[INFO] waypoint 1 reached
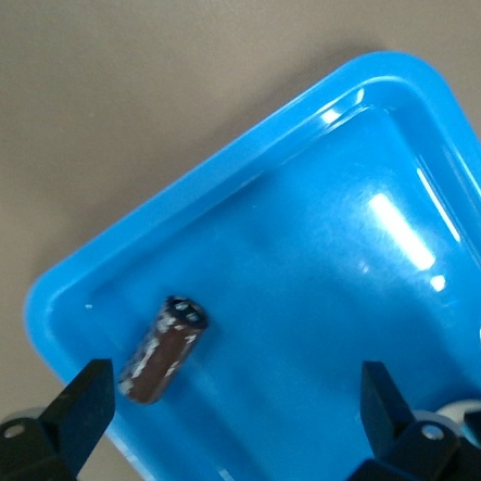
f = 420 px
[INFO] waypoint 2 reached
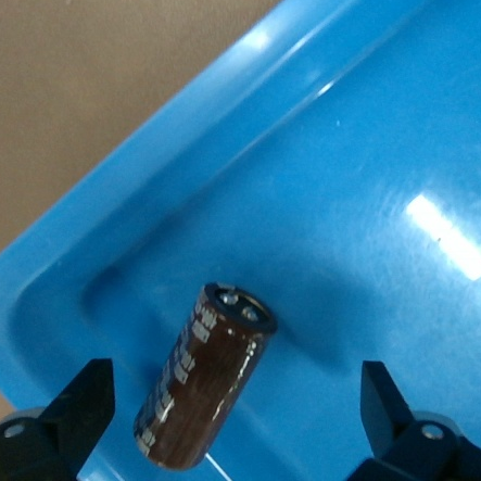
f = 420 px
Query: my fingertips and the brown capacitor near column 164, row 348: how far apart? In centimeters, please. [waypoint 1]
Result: 8.5 centimetres
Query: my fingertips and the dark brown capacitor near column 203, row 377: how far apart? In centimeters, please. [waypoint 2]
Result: 3.2 centimetres
